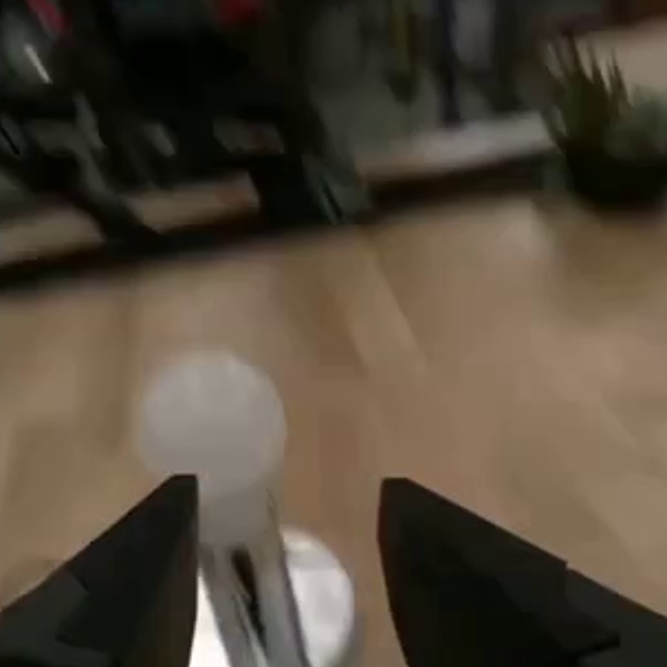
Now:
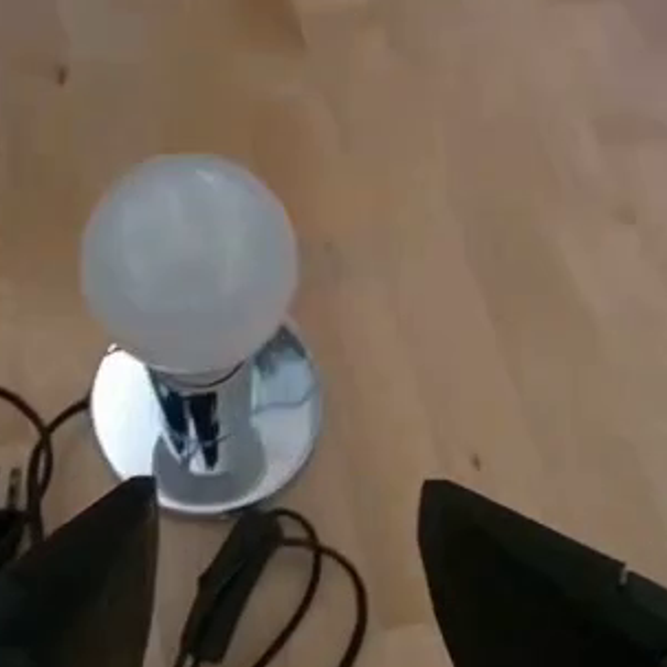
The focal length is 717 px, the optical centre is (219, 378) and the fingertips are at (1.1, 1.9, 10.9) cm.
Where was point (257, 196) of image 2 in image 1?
[260, 379]
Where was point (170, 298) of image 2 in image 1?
[190, 441]
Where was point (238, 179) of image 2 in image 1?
[249, 369]
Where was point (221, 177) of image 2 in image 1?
[230, 368]
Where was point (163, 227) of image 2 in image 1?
[187, 397]
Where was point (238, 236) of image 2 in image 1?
[244, 405]
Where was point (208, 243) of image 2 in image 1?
[219, 409]
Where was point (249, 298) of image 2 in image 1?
[247, 436]
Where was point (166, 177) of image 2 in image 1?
[194, 371]
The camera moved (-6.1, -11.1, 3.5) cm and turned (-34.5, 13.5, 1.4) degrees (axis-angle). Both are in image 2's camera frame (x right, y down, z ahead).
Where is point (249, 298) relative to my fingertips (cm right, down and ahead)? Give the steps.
In image 1: (247, 436)
Lens distortion: small
Corrected for the turn = (247, 436) rotated by (34.5, -13.5, -1.4) degrees = (57, -39)
Disparity in y = -39 - 298 = -337 px
Pixels from centre = -39 - 378 = -417 px
Depth = (focal length · move down - pixels from centre · move ahead) / disparity = (717 · (-11.1) - (-417) · 3.5) / (-337) = (-7958.7 - (-1459.5)) / (-337) = -6499.2 / (-337) = 19.3 cm
Right of the camera = (x - centre x) · depth / focal length = (249 - 219) · 19.3 / 717 = 0.8 cm
Down from the camera = (y - centre y) · depth / focal length = (298 - 378) · 19.3 / 717 = -2.2 cm
From the fingertips = (right, down, depth) - fingertips = (0.8, -2.2, 19.3) - (1.1, 1.9, 10.9) = (-0.3, -4.1, 8.4) cm
Would closing now pinch that exact spot? no
